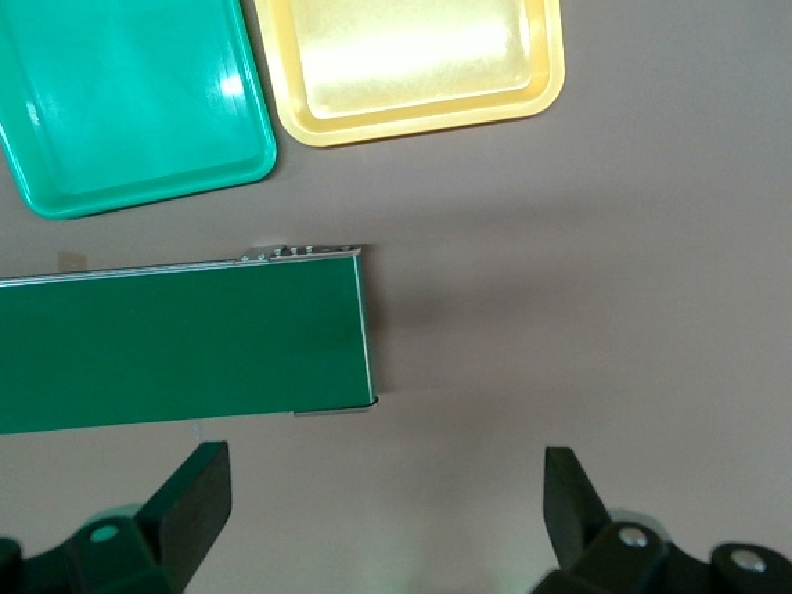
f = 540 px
I need to line up with the long dark green conveyor belt at (176,344). How far sideways? Answer in a sentence. -> To be in line with the long dark green conveyor belt at (176,344), the fingertips should slide 22.2 centimeters left.
From this vantage point, how far off is the long dark green conveyor belt at (176,344)? Answer in a sentence. -> The camera is separated from the long dark green conveyor belt at (176,344) by 49.9 centimeters.
Estimate how much forward motion is left before the fingertips come level with the yellow tray at (410,28). Answer in a sentence. -> The axial distance from the jaws to the yellow tray at (410,28) is 36.4 centimeters.
In the end effector frame, what up/down move lines me up with the yellow tray at (410,28)? Answer in a sentence. -> The gripper's vertical error to the yellow tray at (410,28), expressed in its own frame, is 23.9 centimeters up.
